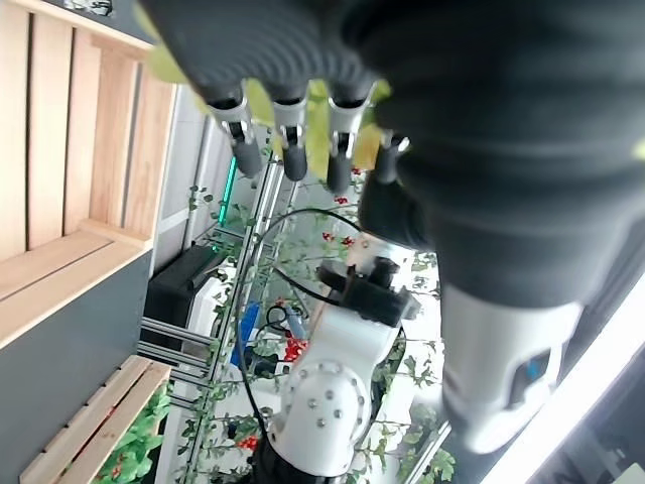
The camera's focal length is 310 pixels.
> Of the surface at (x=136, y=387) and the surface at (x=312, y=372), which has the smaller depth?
The surface at (x=312, y=372)
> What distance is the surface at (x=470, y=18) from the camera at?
5.0 centimeters
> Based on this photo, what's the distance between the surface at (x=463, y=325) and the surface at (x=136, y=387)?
104.3 centimeters
